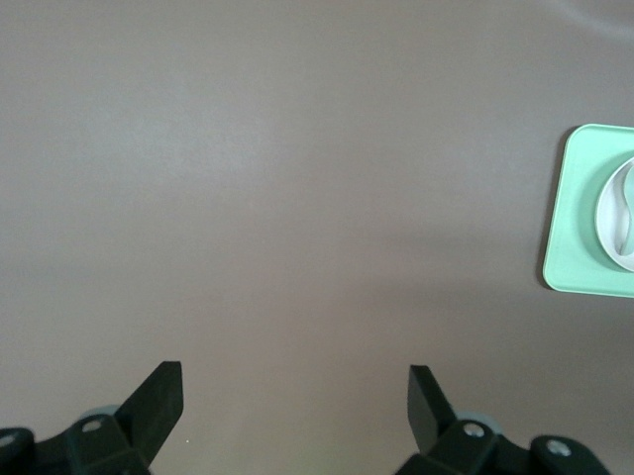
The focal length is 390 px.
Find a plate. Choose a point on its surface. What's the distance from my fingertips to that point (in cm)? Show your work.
Where the fingertips would meet: at (296, 386), depth ~ 16.4 cm
Plate: at (616, 198), depth ~ 58.3 cm
Forward = object depth - fingertip depth = 58.3 - 16.4 = 41.9 cm
Right of the fingertips ~ 46.4 cm
Down from the fingertips ~ -12.9 cm
Distance = sqrt(forward**2 + right**2 + down**2) = sqrt(41.9**2 + 46.4**2 + (-12.9)**2) = 63.8 cm
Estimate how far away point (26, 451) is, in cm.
9.9
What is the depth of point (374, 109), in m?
0.59
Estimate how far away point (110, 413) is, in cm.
11.7
